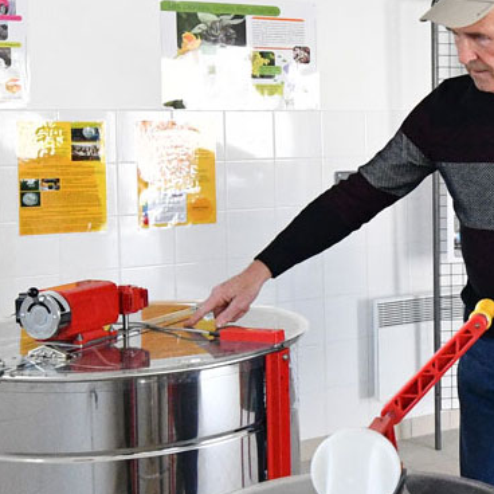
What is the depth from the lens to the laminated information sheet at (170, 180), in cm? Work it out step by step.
Opposite edges: (174, 118), (174, 228)
Real size across the line of sight: about 35.8 cm
Apparent size = 228 - 118 = 110 px
Focal length: about 1100 px
Distance from the camera = focal length * real size / apparent size = 1100 * 35.8 / 110 = 358.0 cm
